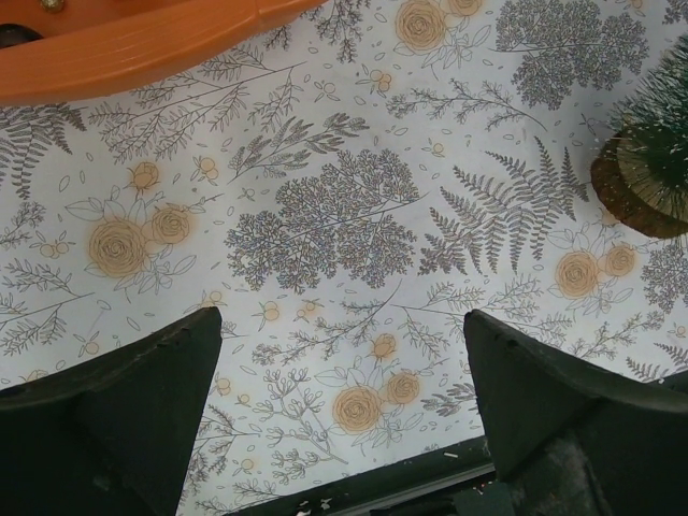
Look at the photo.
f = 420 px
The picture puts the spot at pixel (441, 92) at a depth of 32.1 cm.
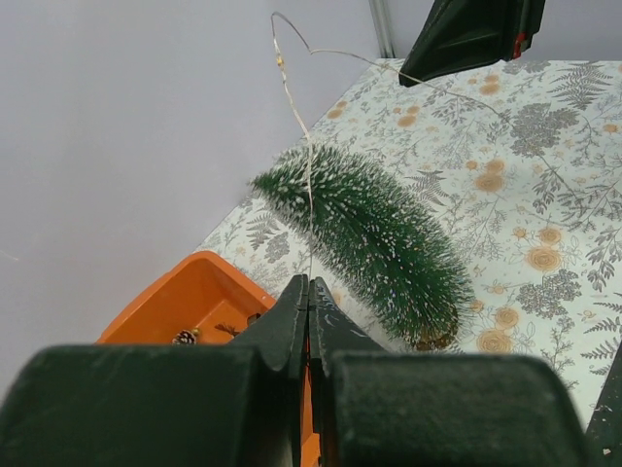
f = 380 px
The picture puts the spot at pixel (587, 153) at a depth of 60.7 cm.
